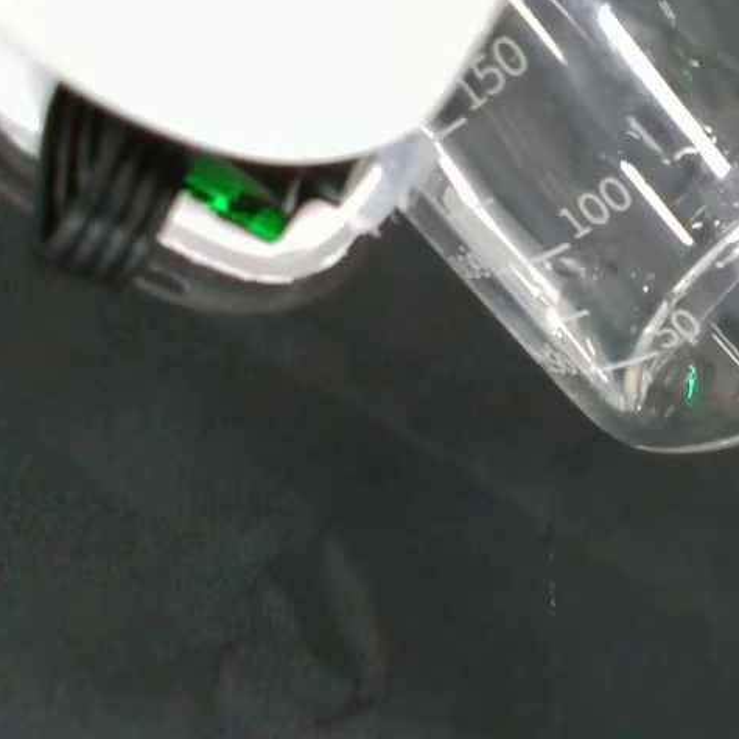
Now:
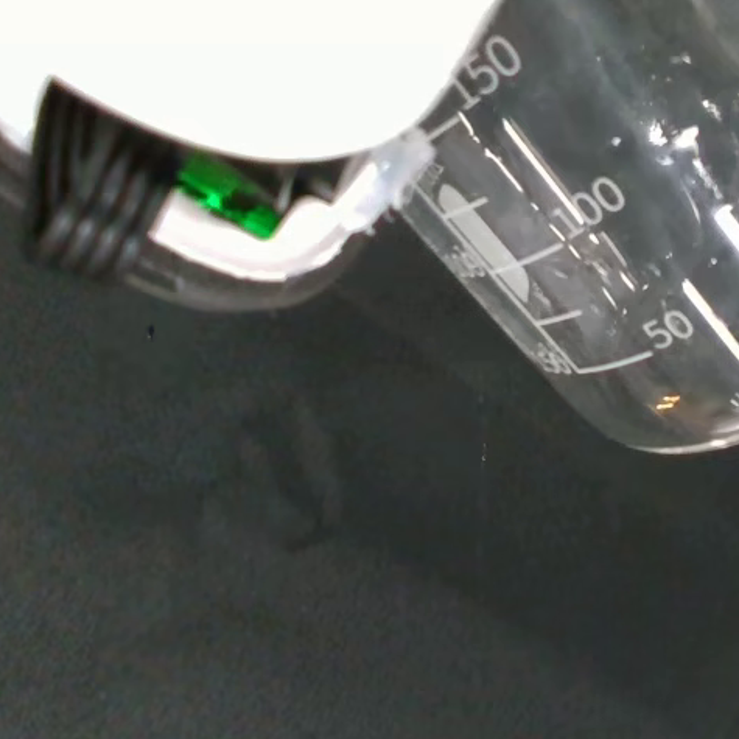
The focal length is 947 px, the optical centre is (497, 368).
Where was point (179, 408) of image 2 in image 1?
[191, 555]
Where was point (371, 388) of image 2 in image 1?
[412, 522]
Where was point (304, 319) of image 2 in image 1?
[331, 447]
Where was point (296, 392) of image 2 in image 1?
[325, 531]
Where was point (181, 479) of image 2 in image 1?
[194, 641]
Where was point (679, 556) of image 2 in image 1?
out of view
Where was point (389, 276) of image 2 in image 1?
[426, 393]
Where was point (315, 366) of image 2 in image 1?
[346, 500]
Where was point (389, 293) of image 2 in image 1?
[427, 412]
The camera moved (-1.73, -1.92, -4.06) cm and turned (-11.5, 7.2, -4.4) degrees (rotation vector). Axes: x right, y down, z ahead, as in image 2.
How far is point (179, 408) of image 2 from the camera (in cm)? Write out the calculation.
In image 1: (191, 555)
Lens distortion: small
Corrected for the turn = (191, 555) rotated by (11.5, -7.2, 4.4) degrees = (53, 338)
Disparity in x = 53 − 179 = -126 px
Pixels from centre = 53 − 497 = -444 px
Depth = (focal length × move right − pixels from centre × move ahead) ÷ disparity = (947 × (-1.73) − (-444) × (-4.06)) ÷ (-126) = (-1638.31 − 1802.64) ÷ (-126) = -3440.95 ÷ (-126) = 27.3 cm
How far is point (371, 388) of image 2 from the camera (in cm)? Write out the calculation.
In image 1: (412, 522)
Lens distortion: small
Corrected for the turn = (412, 522) rotated by (11.5, -7.2, 4.4) degrees = (287, 320)
Disparity in x = 287 − 371 = -84 px
Pixels from centre = 287 − 497 = -210 px
Depth = (focal length × move right − pixels from centre × move ahead) ÷ disparity = (947 × (-1.73) − (-210) × (-4.06)) ÷ (-84) = (-1638.31 − 852.6) ÷ (-84) = -2490.91 ÷ (-84) = 29.7 cm
